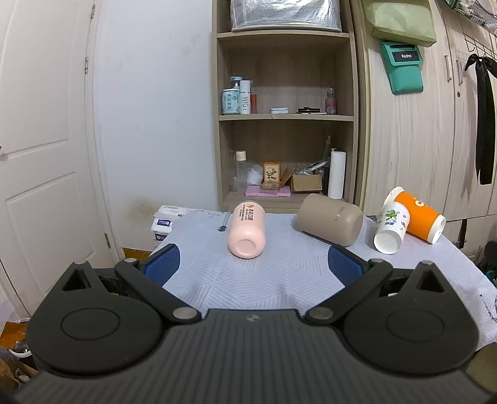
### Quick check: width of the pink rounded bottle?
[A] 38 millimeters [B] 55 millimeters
B

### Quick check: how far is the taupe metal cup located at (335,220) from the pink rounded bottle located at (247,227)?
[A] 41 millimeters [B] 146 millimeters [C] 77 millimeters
B

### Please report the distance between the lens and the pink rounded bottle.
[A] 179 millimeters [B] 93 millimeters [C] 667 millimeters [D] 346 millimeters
D

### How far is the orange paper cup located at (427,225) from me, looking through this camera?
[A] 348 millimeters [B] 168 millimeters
A

